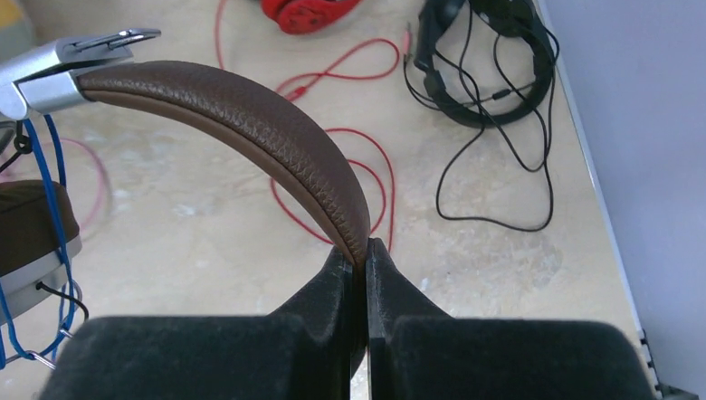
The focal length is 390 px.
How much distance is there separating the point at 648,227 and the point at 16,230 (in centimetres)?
58.4

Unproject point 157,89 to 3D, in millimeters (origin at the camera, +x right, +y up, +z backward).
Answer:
(-50, 28, -102)

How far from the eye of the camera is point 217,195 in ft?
1.469

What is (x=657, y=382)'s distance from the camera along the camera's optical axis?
483 mm

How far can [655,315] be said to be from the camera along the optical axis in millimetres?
476

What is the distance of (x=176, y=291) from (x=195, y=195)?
0.354 ft

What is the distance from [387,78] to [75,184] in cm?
37.4

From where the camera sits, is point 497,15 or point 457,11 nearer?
point 457,11

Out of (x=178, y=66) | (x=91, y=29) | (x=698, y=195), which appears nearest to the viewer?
(x=178, y=66)

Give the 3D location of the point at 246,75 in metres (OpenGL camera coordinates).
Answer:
(-0.125, 0.147, -0.468)

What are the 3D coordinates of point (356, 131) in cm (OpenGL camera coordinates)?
(0.4, 8.1, -46.8)

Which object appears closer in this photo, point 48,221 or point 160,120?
point 48,221

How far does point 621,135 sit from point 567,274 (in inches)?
7.40

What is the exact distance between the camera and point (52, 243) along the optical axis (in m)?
0.162

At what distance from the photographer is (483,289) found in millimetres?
462

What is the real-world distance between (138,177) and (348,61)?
0.277 m

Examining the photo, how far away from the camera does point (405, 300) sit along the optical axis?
0.087 meters

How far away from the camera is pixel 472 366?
0.103 ft

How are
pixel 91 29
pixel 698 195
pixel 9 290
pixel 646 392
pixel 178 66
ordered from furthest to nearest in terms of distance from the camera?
pixel 91 29 > pixel 698 195 > pixel 9 290 > pixel 178 66 > pixel 646 392

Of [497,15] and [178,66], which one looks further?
[497,15]

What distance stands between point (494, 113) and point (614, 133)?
16.3 cm

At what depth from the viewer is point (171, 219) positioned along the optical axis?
0.440 meters

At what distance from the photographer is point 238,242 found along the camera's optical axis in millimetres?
443
